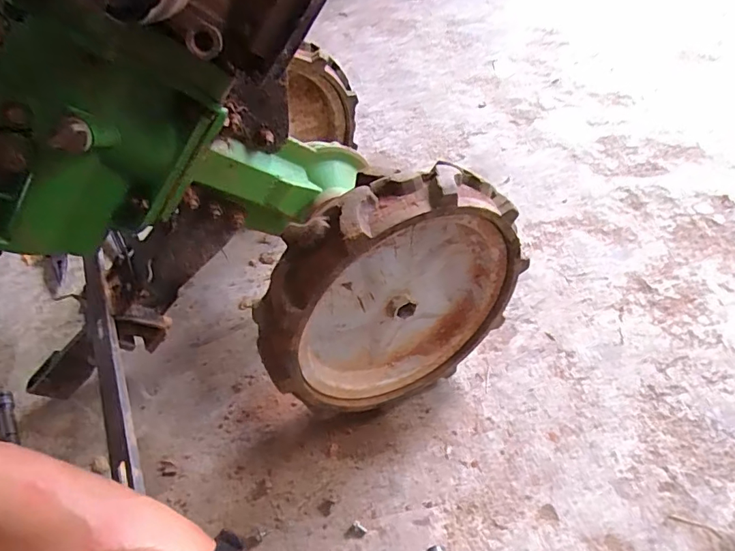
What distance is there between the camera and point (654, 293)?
0.74 meters

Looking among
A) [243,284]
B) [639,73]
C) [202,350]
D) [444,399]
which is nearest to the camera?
[444,399]

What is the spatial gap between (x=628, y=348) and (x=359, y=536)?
0.44 m

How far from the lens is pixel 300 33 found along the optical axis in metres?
0.49

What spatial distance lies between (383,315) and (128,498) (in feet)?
1.00

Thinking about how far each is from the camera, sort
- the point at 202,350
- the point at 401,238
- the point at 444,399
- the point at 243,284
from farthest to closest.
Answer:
the point at 243,284
the point at 202,350
the point at 444,399
the point at 401,238

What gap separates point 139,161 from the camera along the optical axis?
1.650 feet

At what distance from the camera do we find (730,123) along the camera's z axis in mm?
1004

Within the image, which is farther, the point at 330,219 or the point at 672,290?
the point at 672,290

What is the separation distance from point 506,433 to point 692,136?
769 mm

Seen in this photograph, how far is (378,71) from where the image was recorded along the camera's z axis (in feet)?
4.25

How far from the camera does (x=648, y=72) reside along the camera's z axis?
45.91 inches

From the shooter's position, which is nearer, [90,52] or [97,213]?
[90,52]

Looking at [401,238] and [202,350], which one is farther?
[202,350]

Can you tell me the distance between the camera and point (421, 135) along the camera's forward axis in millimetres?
1073

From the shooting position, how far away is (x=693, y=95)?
1.08 metres

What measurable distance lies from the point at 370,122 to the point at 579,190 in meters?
0.48

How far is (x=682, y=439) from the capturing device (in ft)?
1.96

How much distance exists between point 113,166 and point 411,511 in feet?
1.62

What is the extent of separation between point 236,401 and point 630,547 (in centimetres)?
49.5

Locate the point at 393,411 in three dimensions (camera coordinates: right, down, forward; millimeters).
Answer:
(34, 178, 644)

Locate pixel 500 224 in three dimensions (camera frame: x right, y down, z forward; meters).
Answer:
(0.138, -0.054, 0.512)

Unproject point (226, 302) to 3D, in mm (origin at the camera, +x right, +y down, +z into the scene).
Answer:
(-228, 44, 795)
